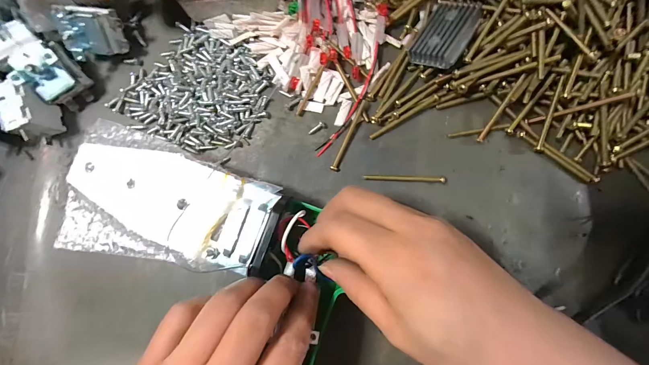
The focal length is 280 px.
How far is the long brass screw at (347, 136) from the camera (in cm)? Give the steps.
Endpoints: (364, 100), (333, 171)
True span: about 5.8 cm
Apparent span = sqrt((364 - 333)^2 + (171 - 100)^2) = 77 px
Depth = focal length * true span / apparent span = 280 * 5.8 / 77 = 21.1 cm
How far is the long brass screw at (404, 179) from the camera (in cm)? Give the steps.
Endpoints: (362, 177), (447, 180)
True span: about 6.2 cm
Apparent span = sqrt((447 - 362)^2 + (180 - 177)^2) = 85 px
Depth = focal length * true span / apparent span = 280 * 6.2 / 85 = 20.4 cm
